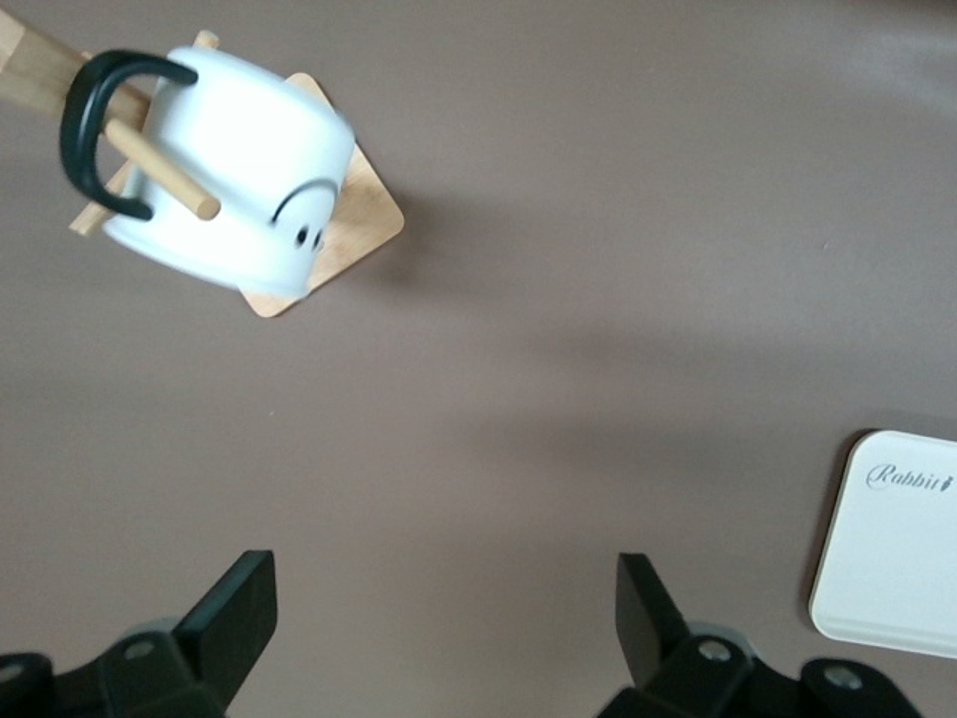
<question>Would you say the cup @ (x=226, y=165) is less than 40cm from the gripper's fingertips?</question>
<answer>yes</answer>
